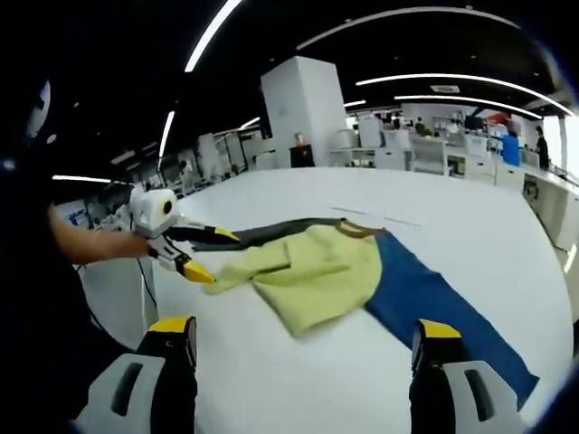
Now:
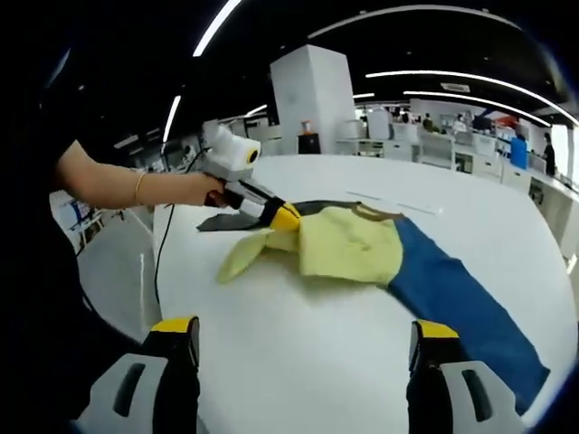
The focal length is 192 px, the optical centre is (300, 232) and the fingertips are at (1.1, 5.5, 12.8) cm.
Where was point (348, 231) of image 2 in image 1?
[330, 250]
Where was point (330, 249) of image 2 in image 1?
[312, 268]
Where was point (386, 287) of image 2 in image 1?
[364, 306]
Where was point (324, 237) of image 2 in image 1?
[306, 257]
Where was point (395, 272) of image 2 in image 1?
[373, 290]
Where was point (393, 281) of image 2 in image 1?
[371, 299]
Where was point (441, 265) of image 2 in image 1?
[421, 280]
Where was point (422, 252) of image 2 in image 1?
[402, 268]
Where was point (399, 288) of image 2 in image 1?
[377, 306]
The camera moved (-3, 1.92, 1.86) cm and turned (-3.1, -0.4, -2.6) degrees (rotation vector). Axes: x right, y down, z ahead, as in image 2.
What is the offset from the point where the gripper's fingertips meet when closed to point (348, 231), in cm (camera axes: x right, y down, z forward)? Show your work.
Match in image 1: (330, 250)
Lens distortion: too large to triangulate
Depth: about 34.4 cm
Right of the camera = (x - centre x) * depth / focal length = (348 - 300) * 34.4 / 192 = 8.6 cm
Down from the camera = (y - centre y) * depth / focal length = (231 - 232) * 34.4 / 192 = -0.2 cm
From the fingertips = (right, down, depth) - fingertips = (8.6, -0.2, 34.4) - (1.1, 5.5, 12.8) = (7.5, -5.7, 21.6) cm
Is that point where the fingertips would close? no
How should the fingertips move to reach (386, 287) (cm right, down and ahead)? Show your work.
Match in image 1: (364, 306)
Lens distortion: too large to triangulate
Depth: about 23.7 cm
Right of the camera: about 11.8 cm
Down from the camera: about 7.5 cm
From the fingertips = (right, down, depth) - fingertips = (11.8, 7.5, 23.7) - (1.1, 5.5, 12.8) = (10.7, 2.0, 10.9) cm
Is that point where the fingertips would close? no
